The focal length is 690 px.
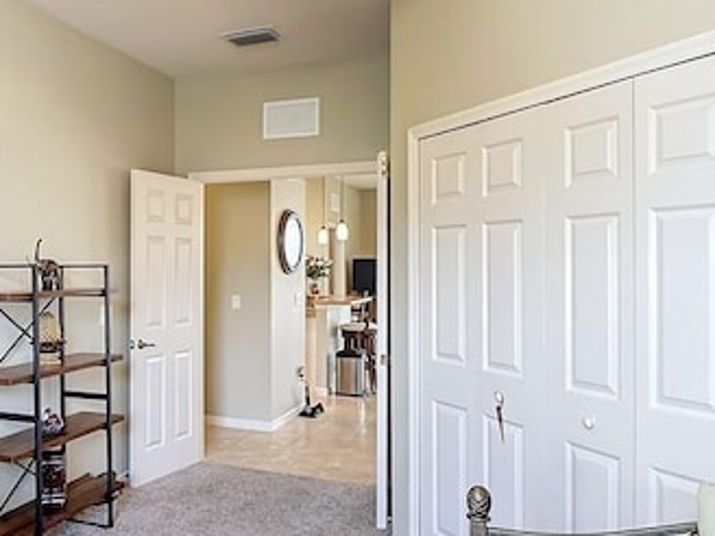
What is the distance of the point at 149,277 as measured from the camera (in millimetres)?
4406

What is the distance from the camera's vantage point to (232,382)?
6.13 metres

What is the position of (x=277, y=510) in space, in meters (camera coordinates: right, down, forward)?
(-0.48, 1.42, 4.01)

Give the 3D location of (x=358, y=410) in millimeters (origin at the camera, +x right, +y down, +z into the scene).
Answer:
(-34, 1472, 7219)

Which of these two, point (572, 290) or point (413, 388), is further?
point (413, 388)

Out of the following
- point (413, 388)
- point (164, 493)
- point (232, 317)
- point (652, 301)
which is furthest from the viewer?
point (232, 317)

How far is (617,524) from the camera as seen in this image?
247cm

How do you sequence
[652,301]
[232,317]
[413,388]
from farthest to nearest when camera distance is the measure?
1. [232,317]
2. [413,388]
3. [652,301]

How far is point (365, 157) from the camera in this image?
470 centimetres

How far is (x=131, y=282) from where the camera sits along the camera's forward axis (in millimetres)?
4287

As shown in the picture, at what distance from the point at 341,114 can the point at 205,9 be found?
1327 millimetres

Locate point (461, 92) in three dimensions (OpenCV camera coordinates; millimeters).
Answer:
(423, -763, 3125)

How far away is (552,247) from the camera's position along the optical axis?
106 inches

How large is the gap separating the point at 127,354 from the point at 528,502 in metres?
2.68

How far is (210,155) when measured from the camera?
16.3 feet

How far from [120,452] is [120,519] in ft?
2.28

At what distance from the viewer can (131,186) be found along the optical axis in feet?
13.9

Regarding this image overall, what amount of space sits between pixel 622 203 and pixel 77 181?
115 inches

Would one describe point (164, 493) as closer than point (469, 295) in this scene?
No

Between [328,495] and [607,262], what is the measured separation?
257 cm

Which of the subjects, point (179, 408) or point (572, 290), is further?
point (179, 408)

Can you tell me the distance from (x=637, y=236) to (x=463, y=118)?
100 cm

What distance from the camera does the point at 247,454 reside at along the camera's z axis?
17.2ft
